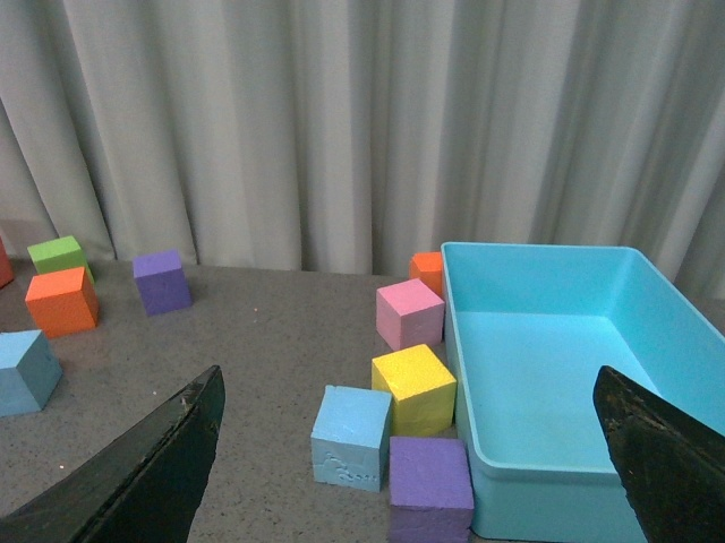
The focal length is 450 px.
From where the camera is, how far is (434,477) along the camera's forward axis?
330 mm

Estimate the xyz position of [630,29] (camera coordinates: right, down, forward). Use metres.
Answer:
(0.332, -0.308, 0.555)

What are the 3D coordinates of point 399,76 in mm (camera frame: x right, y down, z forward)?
(49, -270, 604)

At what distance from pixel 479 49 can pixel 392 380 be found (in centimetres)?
44.8

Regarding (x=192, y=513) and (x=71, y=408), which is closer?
(x=192, y=513)

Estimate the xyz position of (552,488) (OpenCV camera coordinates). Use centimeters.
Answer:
(12.5, 14.0, 29.6)

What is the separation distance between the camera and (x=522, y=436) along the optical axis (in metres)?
0.43

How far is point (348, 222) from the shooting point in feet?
2.20

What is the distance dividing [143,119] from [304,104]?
213 mm

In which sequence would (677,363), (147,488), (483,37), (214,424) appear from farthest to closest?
1. (483,37)
2. (677,363)
3. (214,424)
4. (147,488)

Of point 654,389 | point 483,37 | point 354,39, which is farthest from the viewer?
point 483,37

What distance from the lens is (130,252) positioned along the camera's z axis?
0.73 meters

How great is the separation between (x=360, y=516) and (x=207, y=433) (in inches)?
12.64

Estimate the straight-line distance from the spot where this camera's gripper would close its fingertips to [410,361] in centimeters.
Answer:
34.1

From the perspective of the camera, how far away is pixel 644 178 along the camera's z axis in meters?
0.63

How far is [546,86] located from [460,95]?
10.6 centimetres

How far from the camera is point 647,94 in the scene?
1.830 feet

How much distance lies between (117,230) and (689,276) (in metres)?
0.90

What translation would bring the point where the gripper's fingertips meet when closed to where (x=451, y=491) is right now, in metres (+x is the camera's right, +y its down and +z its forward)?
(0.055, 0.130, 0.219)

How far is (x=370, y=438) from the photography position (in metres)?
0.36

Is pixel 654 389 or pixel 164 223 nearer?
pixel 654 389

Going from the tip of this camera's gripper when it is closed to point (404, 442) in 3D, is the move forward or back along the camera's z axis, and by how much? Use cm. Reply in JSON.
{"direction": "forward", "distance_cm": 25.9}

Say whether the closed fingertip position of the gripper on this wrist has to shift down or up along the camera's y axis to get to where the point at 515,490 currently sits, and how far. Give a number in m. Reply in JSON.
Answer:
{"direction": "down", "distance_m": 0.121}

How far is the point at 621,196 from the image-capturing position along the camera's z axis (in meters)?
0.63

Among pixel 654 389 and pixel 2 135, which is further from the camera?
pixel 2 135

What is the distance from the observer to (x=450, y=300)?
0.46 metres

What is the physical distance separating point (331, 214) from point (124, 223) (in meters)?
0.33
